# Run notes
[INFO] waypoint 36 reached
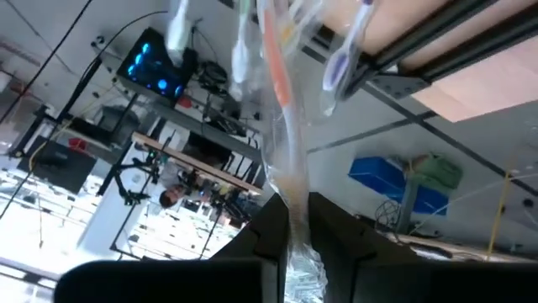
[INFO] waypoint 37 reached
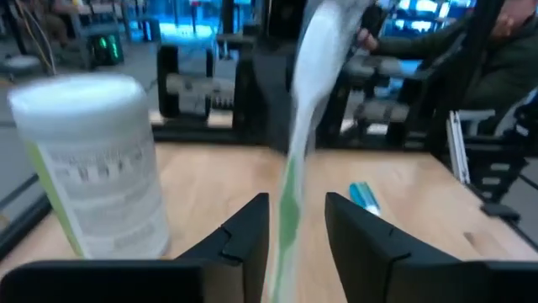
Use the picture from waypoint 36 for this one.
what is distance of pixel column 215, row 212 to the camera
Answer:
roughly 3.04 metres
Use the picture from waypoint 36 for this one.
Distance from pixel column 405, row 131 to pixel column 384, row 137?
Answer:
roughly 0.23 metres
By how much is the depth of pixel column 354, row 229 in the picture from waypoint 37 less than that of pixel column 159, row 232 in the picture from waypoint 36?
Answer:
2.97 metres
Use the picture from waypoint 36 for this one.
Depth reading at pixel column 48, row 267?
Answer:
roughly 3.04 metres
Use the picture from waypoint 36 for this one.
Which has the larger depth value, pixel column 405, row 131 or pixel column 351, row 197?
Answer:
pixel column 351, row 197
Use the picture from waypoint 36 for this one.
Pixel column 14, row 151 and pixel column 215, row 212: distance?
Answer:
roughly 1.84 metres
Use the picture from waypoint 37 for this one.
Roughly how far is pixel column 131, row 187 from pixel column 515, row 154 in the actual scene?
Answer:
roughly 0.81 metres
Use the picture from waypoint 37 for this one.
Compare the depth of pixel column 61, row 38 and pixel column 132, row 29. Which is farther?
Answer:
pixel column 132, row 29
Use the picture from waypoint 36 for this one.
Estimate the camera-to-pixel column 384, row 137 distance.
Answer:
roughly 2.34 metres
